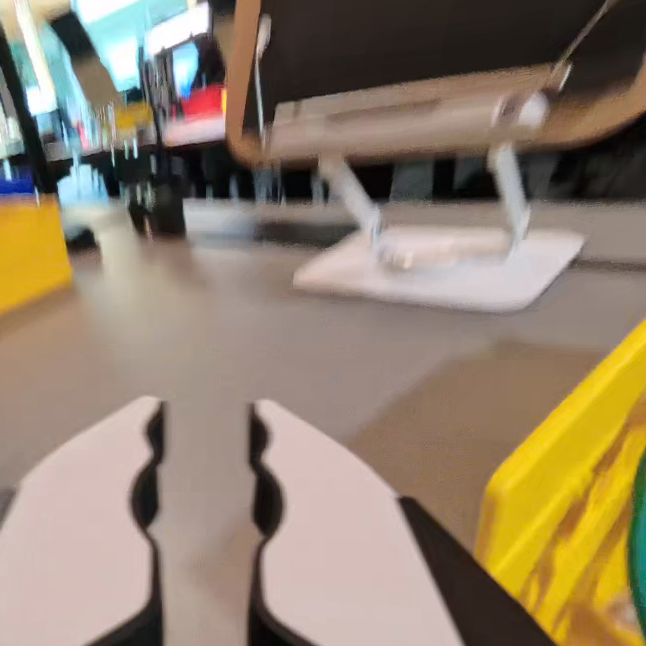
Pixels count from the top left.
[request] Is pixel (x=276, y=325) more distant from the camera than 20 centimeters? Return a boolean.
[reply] True
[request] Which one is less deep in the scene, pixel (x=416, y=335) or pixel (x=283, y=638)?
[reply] Pixel (x=283, y=638).
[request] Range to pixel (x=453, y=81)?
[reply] Around 41.4 centimeters.
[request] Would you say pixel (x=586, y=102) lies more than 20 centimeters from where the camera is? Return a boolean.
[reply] True
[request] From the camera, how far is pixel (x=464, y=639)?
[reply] Around 6.8 centimeters.
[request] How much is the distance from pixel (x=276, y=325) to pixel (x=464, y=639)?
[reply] Around 41.6 centimeters.
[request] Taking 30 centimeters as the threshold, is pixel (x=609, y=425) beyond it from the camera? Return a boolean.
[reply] False
